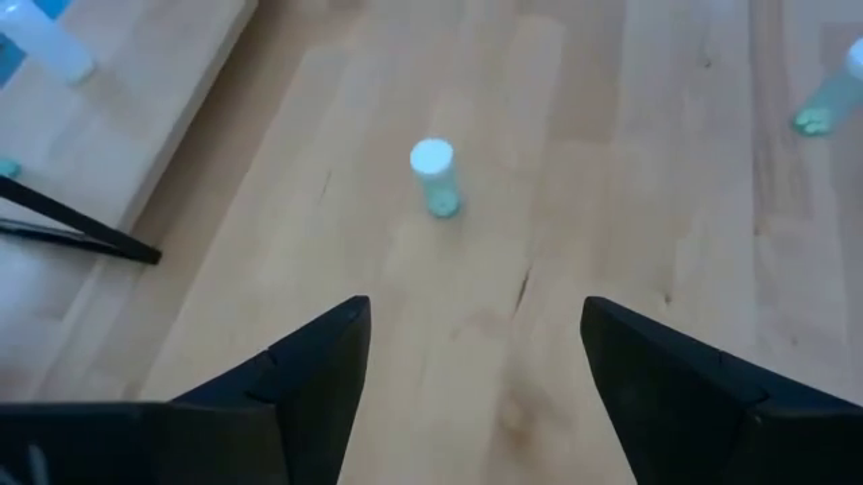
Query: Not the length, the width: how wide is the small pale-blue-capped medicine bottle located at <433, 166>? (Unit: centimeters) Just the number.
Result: 2.2
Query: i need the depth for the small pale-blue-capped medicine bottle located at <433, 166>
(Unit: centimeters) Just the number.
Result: 26.5
